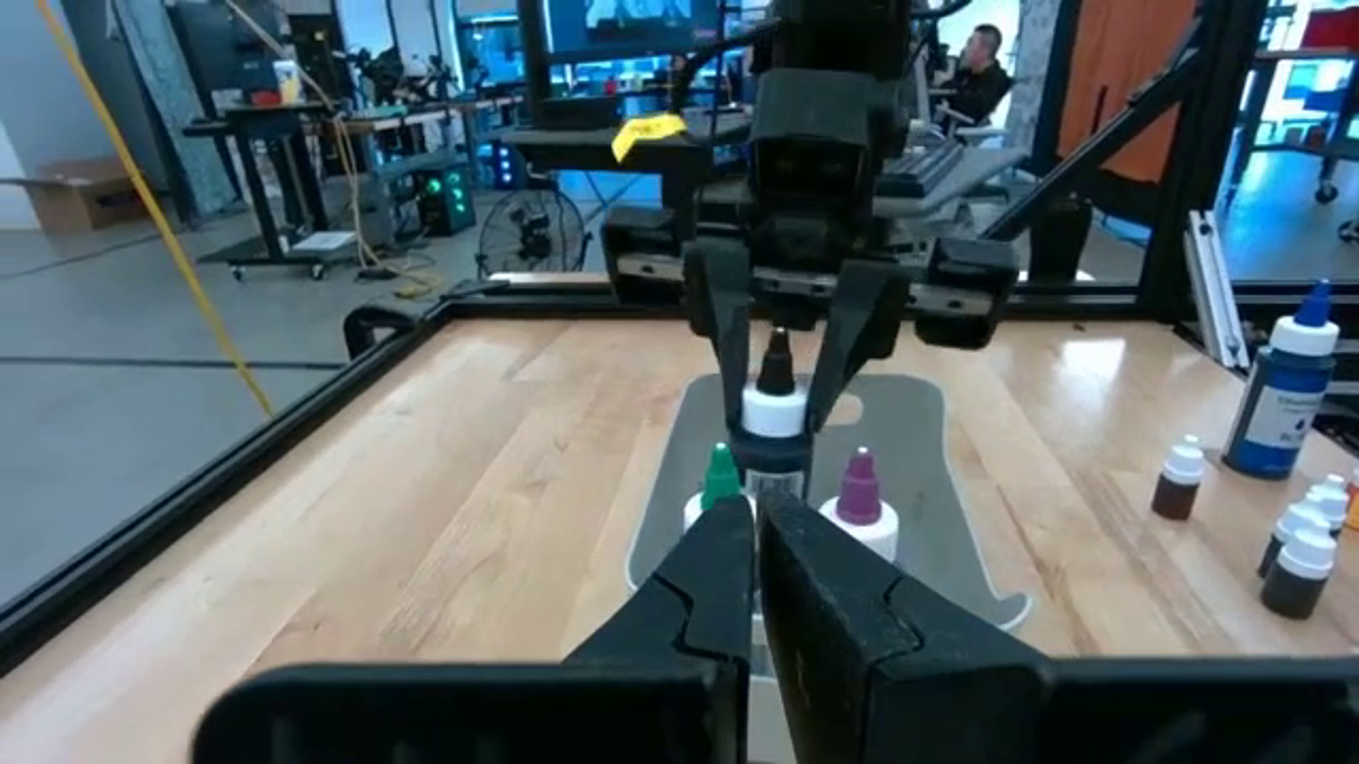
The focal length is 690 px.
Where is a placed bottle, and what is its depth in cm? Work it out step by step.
Position in the image: (1181, 474)
Edge pixels: (1167, 516), (1195, 438)
Apparent span = sqrt((1195 - 1167)^2 + (516 - 438)^2) = 83 px
Real span ≈ 4.7 cm
Depth = focal length * real span / apparent span = 690 * 4.7 / 83 = 39.1 cm
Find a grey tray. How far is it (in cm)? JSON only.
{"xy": [899, 427], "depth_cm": 40.8}
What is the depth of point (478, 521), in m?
0.417
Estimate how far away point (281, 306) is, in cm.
333.3
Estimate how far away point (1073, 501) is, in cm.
41.2
